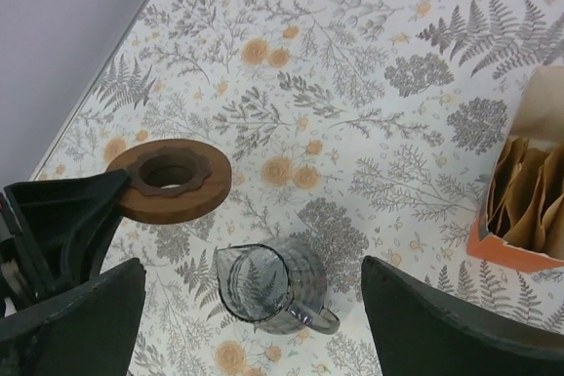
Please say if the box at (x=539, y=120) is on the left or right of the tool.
right
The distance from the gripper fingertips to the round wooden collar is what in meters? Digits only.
0.146
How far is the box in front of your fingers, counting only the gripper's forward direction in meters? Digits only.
0.173
